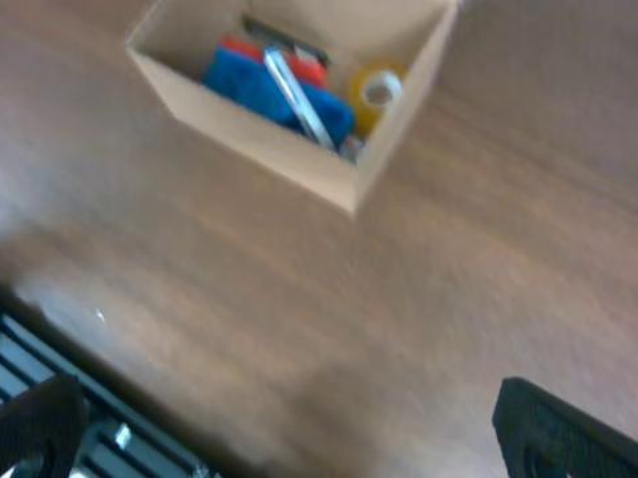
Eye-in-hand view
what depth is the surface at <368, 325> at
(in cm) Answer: 34.3 cm
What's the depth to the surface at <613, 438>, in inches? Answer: 2.7 in
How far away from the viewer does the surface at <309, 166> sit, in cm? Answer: 31.4 cm
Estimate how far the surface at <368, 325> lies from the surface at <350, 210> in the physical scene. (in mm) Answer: 95 mm
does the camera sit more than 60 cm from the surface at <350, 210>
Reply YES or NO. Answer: NO
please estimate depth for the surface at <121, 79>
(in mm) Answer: 409 mm
